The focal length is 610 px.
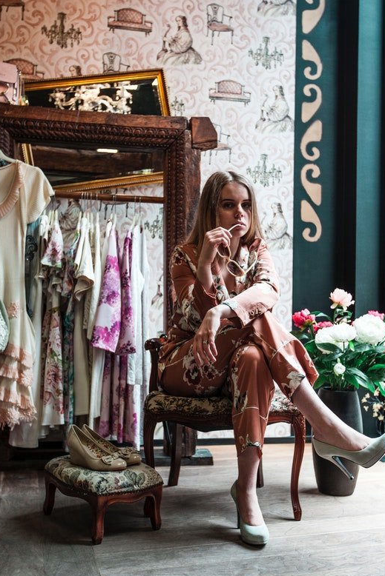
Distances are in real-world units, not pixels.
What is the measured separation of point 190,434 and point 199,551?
3.44 ft

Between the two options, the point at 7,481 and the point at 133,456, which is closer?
the point at 133,456

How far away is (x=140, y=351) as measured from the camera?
2.94 m

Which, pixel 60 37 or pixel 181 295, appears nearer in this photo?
pixel 181 295

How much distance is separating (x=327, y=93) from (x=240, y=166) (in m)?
0.69

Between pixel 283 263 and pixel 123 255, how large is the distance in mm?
1015

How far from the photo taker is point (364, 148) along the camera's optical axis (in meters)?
3.37

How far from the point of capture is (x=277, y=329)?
6.89 feet

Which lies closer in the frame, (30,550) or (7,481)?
(30,550)

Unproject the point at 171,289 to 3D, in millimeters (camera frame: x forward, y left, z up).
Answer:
(2946, 99, -5)

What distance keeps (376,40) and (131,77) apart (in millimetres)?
1375

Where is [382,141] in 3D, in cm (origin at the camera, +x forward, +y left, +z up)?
(340, -106, 82)

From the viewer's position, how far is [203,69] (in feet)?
11.1

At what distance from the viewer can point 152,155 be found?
304 cm

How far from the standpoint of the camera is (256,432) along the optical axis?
1.97 m

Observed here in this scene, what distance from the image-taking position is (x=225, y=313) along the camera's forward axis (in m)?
2.07

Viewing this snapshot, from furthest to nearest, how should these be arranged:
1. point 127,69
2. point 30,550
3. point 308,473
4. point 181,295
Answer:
1. point 127,69
2. point 308,473
3. point 181,295
4. point 30,550

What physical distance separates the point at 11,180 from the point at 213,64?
134 centimetres

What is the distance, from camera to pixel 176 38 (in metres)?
3.34

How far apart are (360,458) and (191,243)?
1.04 meters

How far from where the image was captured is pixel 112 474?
1988 millimetres

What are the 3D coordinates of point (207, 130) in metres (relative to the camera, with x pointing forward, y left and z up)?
(3.00, -0.07, 0.77)

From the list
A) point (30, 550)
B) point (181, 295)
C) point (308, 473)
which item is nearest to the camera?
point (30, 550)
